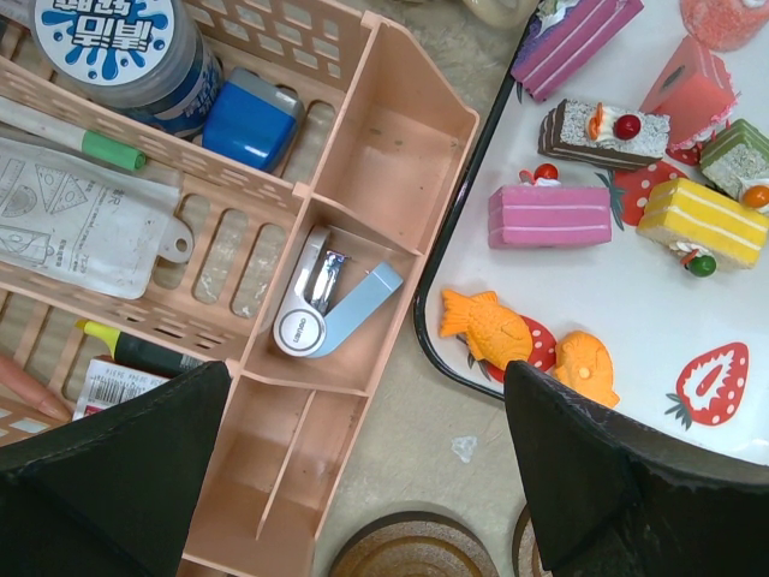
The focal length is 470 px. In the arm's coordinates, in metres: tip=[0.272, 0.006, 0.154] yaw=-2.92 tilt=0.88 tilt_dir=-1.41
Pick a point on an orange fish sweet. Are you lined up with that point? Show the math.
Orange fish sweet: at (498, 333)
Spot straight below the gripper: (357, 346)
Error right in the image ≈ 0.082 m
Error up in the image ≈ 0.007 m
Image right, in the arm's axes = (cos(yaw), sin(yaw)) = (cos(-2.92), sin(-2.92)) = (-0.976, -0.220)
Image up, in the arm's axes = (-sin(yaw), cos(yaw)) = (0.220, -0.976)
Move = error right × image right + error up × image up = 0.082 × (-0.976, -0.220) + 0.007 × (0.220, -0.976) = (-0.078, -0.025) m
Goal = tip + move = (0.272, 0.006) + (-0.078, -0.025) = (0.194, -0.019) m
Length of the move = √((-0.078)² + (-0.025)²) = 0.082 m
Lined up (within 0.02 m)? 0.082 ≥ 0.02, so no
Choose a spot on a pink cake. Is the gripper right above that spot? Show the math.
Pink cake: at (530, 215)
Spot straight below the gripper: (357, 346)
Error right in the image ≈ 0.098 m
Error up in the image ≈ 0.074 m
Image right, in the arm's axes = (cos(yaw), sin(yaw)) = (cos(-2.92), sin(-2.92)) = (-0.976, -0.220)
Image up, in the arm's axes = (-sin(yaw), cos(yaw)) = (0.220, -0.976)
Move = error right × image right + error up × image up = 0.098 × (-0.976, -0.220) + 0.074 × (0.220, -0.976) = (-0.079, -0.094) m
Goal = tip + move = (0.272, 0.006) + (-0.079, -0.094) = (0.193, -0.088) m
Length of the move = √((-0.079)² + (-0.094)²) = 0.123 m
Lined up (within 0.02 m)? 0.123 ≥ 0.02, so no
